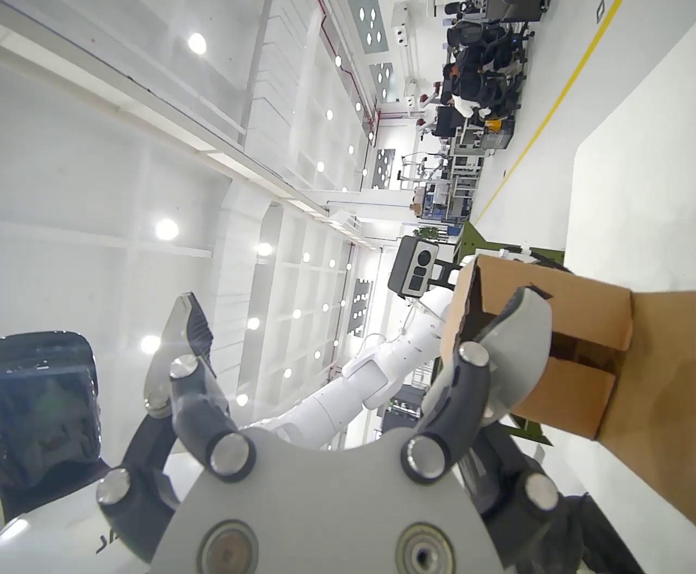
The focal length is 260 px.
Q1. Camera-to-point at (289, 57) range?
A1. ~3.94 meters

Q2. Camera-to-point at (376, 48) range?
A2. ~5.11 meters

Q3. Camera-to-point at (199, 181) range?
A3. ~3.83 meters

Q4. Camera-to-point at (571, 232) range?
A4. ~0.48 meters

